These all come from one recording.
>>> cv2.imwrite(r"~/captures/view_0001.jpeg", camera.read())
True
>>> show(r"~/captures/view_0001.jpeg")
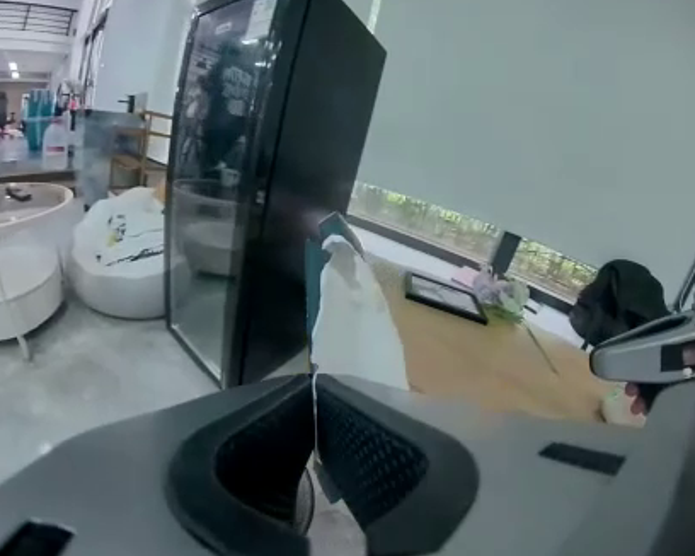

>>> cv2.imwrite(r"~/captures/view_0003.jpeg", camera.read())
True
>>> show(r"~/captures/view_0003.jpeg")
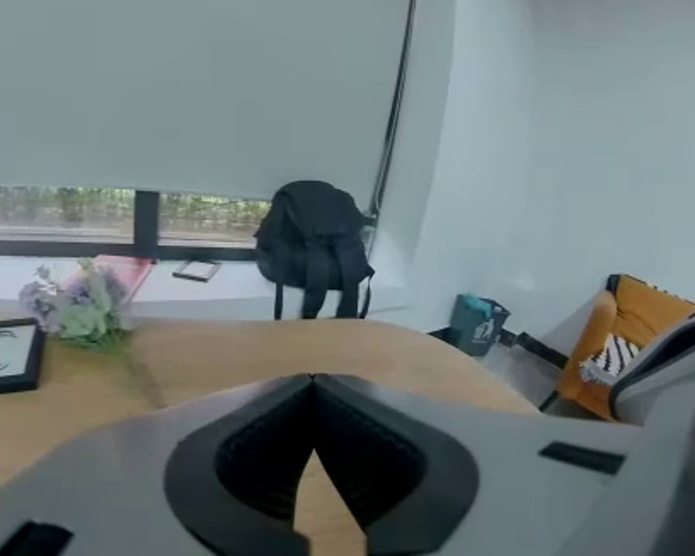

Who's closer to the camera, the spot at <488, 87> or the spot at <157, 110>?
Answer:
the spot at <157, 110>
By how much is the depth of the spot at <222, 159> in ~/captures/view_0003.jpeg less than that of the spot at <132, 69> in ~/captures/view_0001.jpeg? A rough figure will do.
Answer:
40 inches
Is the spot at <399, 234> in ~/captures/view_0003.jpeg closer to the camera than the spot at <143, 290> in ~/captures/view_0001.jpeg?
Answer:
no
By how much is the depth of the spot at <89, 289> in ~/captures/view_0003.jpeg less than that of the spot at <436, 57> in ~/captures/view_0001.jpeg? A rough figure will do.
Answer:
23 inches
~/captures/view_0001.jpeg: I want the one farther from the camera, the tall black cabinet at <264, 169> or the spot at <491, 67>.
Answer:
the spot at <491, 67>
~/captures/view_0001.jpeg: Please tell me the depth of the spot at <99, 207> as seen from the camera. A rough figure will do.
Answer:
approximately 36 inches
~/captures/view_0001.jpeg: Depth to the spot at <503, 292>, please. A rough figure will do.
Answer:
approximately 24 inches
